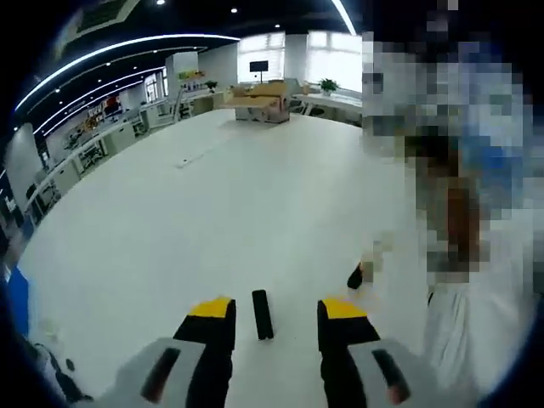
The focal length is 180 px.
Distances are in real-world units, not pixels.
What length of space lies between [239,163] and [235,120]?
48.5 cm

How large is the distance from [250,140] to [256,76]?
4.947 meters

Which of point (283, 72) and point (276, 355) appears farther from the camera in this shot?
point (283, 72)

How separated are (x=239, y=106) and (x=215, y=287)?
675mm

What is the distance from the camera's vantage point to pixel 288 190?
331mm

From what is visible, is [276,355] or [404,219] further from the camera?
[404,219]

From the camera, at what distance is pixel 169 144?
56.1 centimetres

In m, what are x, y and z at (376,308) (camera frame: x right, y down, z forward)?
(0.121, 0.111, 0.170)

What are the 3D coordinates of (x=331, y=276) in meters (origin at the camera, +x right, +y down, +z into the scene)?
(0.070, 0.075, 0.206)

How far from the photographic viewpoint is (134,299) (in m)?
0.164

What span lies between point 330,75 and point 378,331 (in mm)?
4679

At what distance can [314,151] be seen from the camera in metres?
0.472

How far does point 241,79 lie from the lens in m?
4.061

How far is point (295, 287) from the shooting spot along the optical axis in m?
0.196

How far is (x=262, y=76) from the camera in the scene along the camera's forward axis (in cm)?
379.5

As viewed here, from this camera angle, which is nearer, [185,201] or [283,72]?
[185,201]

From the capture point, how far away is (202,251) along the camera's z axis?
230 millimetres

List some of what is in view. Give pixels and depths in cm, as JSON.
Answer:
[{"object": "white table", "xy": [212, 204], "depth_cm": 30.1}]
